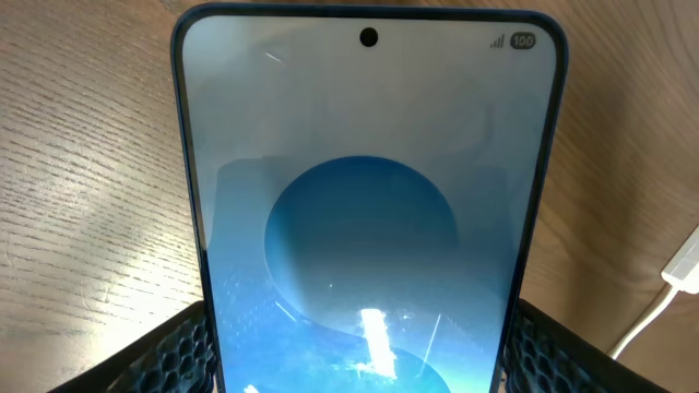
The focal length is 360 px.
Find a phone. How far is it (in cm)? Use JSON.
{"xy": [367, 114], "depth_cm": 7.1}
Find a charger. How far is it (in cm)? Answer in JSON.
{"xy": [680, 272], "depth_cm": 43.8}
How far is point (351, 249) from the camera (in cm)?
8.1
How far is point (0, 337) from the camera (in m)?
0.204
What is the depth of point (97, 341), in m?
0.225
